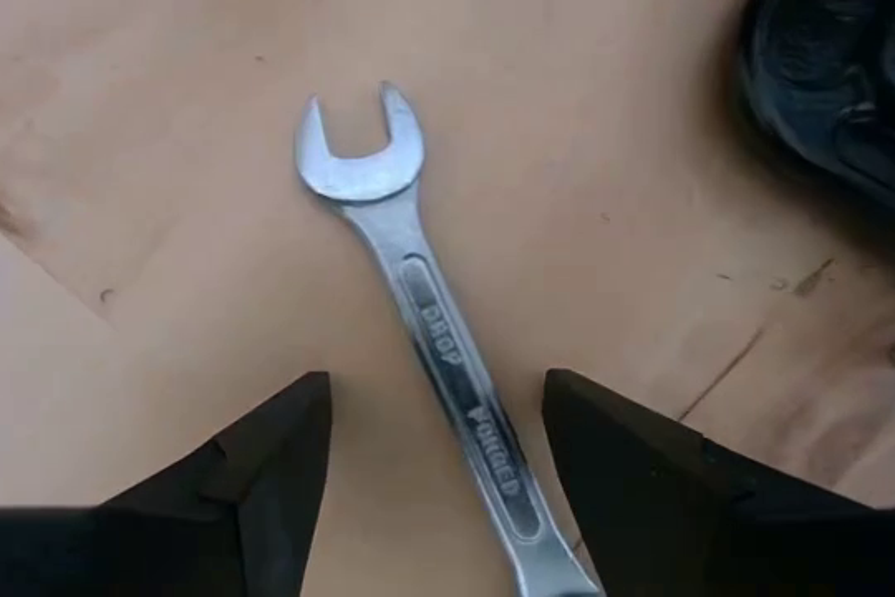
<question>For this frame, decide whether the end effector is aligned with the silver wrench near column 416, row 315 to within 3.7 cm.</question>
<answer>Yes.</answer>
